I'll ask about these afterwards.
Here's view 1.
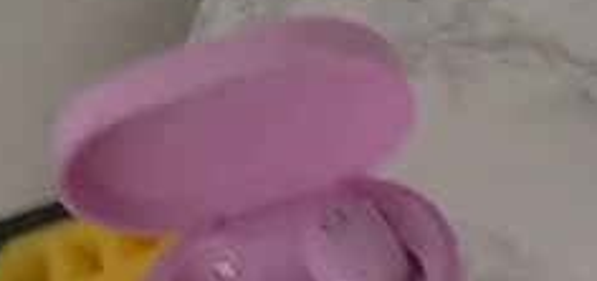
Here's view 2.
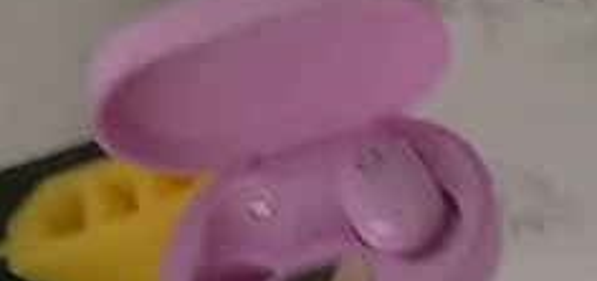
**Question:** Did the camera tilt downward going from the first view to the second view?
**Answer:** Yes

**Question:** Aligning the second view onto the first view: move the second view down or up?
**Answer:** Down

